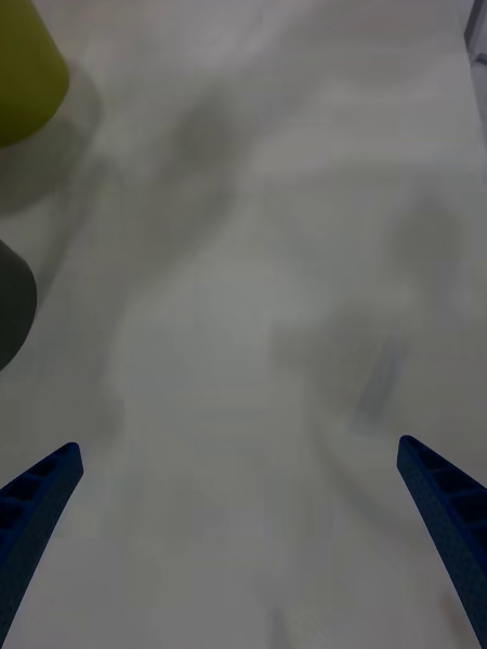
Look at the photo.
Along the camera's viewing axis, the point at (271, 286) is 37 cm out.
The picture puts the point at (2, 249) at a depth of 40 cm.
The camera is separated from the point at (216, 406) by 35 cm.
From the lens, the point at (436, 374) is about 32 cm away.
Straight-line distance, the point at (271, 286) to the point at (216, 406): 11 cm.
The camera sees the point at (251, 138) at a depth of 43 cm.
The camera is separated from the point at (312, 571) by 29 cm.
